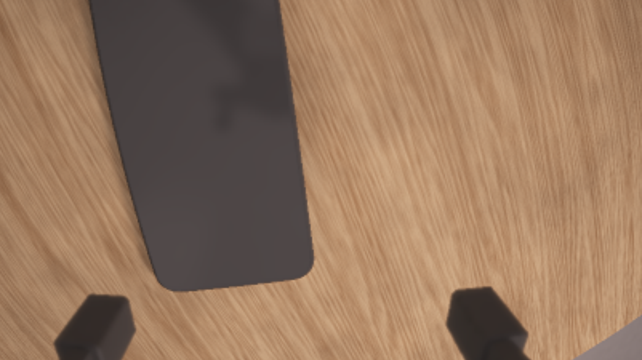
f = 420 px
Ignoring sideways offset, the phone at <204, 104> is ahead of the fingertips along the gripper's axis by ninety-four millimetres.
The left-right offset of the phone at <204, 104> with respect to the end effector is thirty-three millimetres to the left.
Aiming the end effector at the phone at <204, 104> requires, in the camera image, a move up.
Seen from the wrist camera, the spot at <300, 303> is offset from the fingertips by six millimetres to the right.
